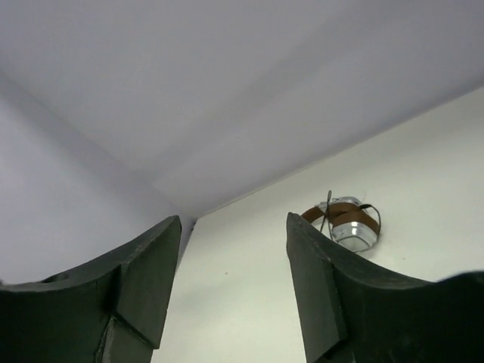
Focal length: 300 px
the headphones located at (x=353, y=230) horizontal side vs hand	Right
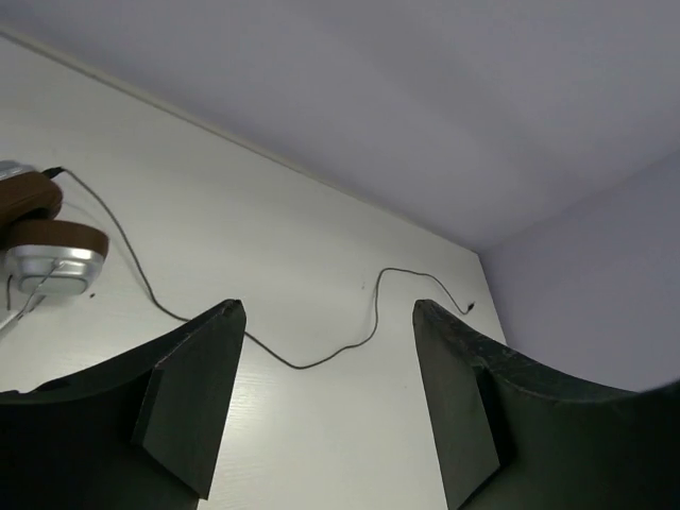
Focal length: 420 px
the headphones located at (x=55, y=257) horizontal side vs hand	Left
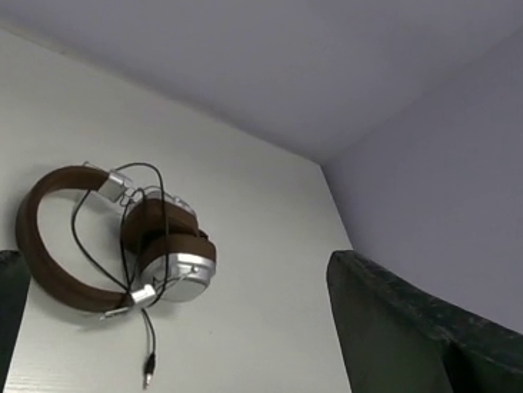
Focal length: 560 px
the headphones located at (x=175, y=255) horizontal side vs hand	Left
